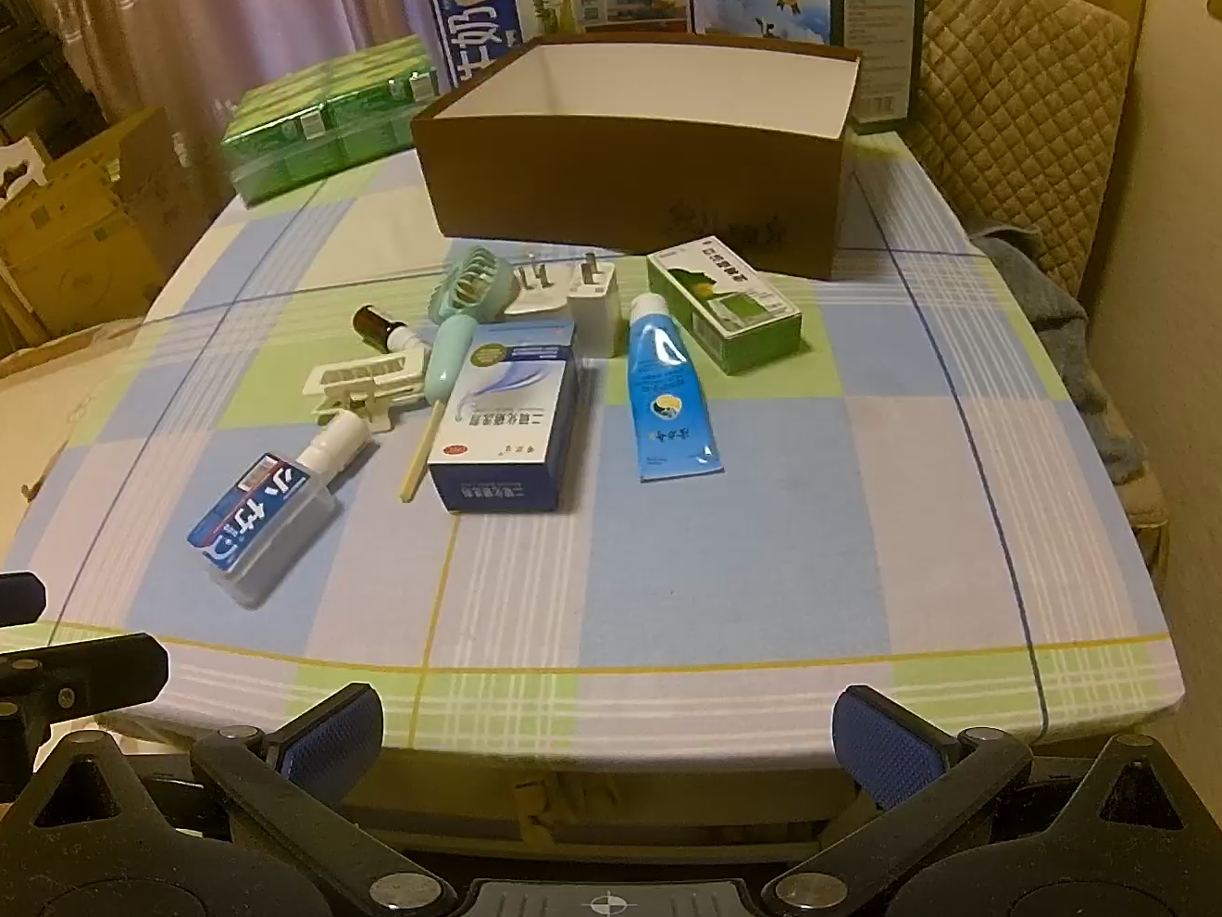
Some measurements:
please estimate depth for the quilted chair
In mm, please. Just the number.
645
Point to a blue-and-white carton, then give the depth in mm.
(508, 426), 360 mm
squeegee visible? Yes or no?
No.
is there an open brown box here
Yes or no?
Yes.
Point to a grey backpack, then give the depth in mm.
No grey backpack in view.
